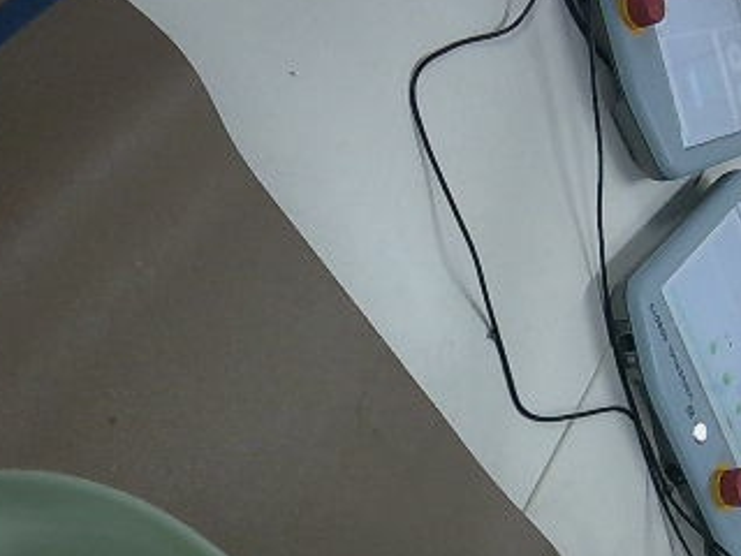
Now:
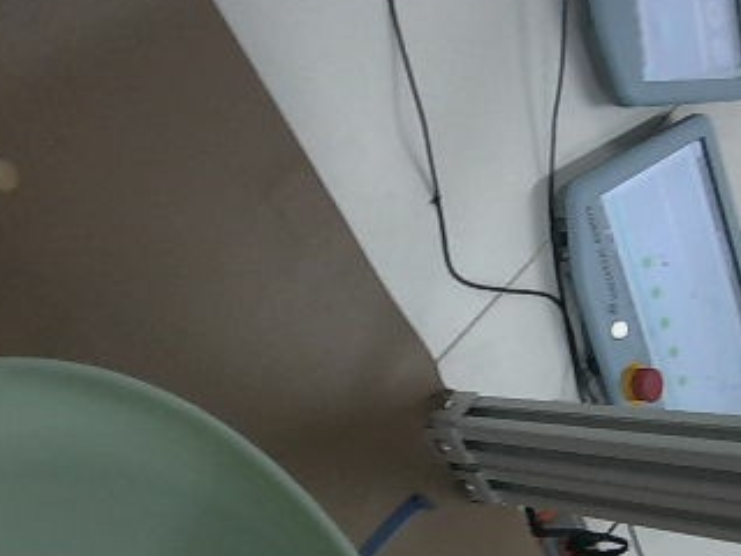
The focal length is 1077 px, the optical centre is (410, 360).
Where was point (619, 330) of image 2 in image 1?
[700, 432]
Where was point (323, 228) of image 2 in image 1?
[422, 435]
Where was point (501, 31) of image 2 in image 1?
[531, 122]
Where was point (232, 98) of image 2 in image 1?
[303, 308]
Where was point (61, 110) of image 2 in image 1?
[110, 381]
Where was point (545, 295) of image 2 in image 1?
[615, 408]
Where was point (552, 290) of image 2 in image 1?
[621, 401]
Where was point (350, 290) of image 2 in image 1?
[461, 500]
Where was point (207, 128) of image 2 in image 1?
[280, 354]
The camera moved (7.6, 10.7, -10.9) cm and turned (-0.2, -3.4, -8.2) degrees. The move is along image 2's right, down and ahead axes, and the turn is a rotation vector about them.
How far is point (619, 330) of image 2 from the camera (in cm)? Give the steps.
In image 1: (700, 432)
Lens distortion: small
Without the rotation = (700, 432) rotated by (0.2, 3.4, 8.2) degrees = (756, 475)
Parallax in y = 475 - 330 = 145 px
Pixels from centre = 475 - 360 = 115 px
Depth = (focal length · move down - pixels from centre · move ahead) / parallax = (1077 · 10.7 - 115 · (-10.9)) / 145 = (11523.9 - (-1253.5)) / 145 = 12777.4 / 145 = 88.1 cm
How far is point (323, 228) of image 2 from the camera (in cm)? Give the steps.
In image 1: (422, 435)
Lens distortion: small
Without the rotation = (422, 435) rotated by (0.2, 3.4, 8.2) degrees = (475, 437)
Parallax in y = 437 - 228 = 209 px
Pixels from centre = 437 - 360 = 77 px
Depth = (focal length · move down - pixels from centre · move ahead) / parallax = (1077 · 10.7 - 77 · (-10.9)) / 209 = (11523.9 - (-839.3)) / 209 = 12363.2 / 209 = 59.2 cm
